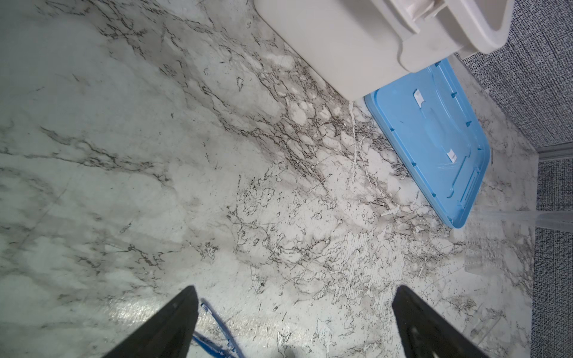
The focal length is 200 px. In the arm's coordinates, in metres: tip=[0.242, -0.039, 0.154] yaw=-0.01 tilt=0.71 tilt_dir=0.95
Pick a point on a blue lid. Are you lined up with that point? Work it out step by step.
Blue lid: pixel (434, 133)
Spot straight below the gripper: (234, 243)
Gap right in the picture ≈ 0.383 m
Gap up in the picture ≈ 0.173 m
Picture right, in the arm's axes = (cos(yaw), sin(yaw)) = (cos(-0.01), sin(-0.01)) = (1.000, -0.010)
Picture up, in the arm's axes = (-sin(yaw), cos(yaw)) = (0.010, 1.000)
Move = gap right * picture right + gap up * picture up = 0.383 * (1.000, -0.010) + 0.173 * (0.010, 1.000) = (0.385, 0.169) m
New position = tip + move = (0.242, -0.039) + (0.385, 0.169) = (0.627, 0.130) m
Distance to move = sqrt(0.385^2 + 0.169^2) = 0.420 m
Lined up (within 0.02 m)? 0.420 >= 0.02, so no
